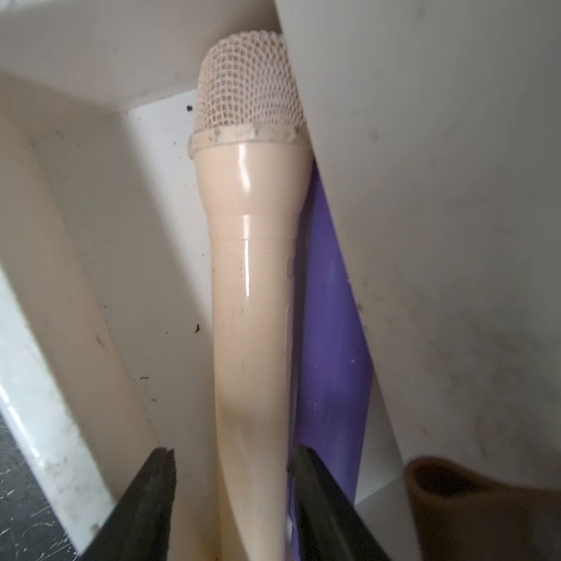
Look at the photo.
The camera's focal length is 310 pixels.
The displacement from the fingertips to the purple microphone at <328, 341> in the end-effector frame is 29 mm to the right, 19 mm up and 33 mm forward.
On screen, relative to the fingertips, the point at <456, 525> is lower.
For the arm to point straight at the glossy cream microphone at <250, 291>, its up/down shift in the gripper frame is 39 mm up.
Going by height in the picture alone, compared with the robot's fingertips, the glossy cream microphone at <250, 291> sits higher.
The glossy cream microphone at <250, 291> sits 50 mm from the gripper's fingertips.
